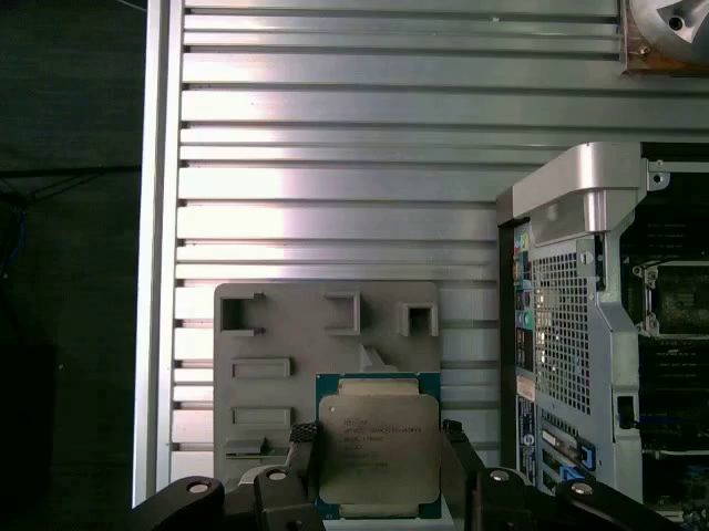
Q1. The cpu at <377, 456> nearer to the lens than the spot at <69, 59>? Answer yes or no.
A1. yes

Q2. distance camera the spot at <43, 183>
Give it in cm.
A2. 118.4 centimetres

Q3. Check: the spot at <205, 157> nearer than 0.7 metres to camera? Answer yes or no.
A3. yes

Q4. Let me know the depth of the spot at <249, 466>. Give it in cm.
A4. 40.2 centimetres

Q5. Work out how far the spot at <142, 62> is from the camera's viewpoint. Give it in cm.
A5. 129.7 centimetres

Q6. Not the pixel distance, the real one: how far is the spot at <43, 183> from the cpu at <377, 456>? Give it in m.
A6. 1.370 metres

